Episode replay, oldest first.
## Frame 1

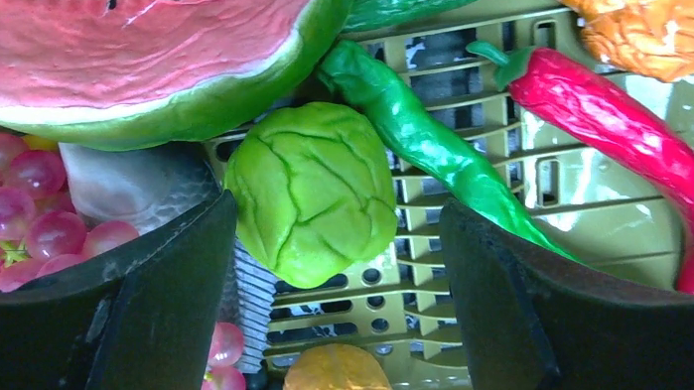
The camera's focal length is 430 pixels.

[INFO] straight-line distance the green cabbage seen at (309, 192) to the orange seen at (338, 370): 108 millimetres.
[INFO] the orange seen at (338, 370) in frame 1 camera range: 200 millimetres.
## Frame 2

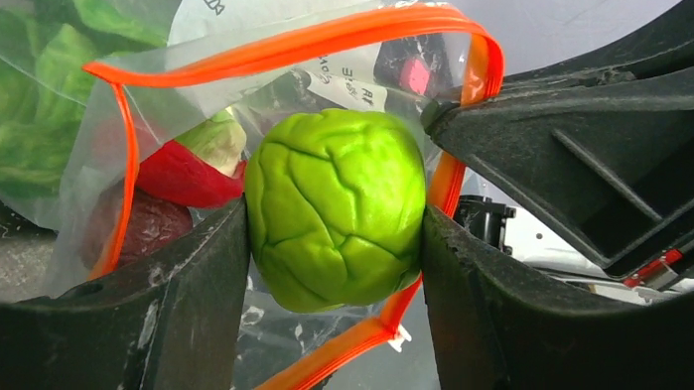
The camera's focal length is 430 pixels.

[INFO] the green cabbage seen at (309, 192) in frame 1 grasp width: 56 millimetres.
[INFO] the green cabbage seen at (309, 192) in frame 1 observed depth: 140 millimetres.
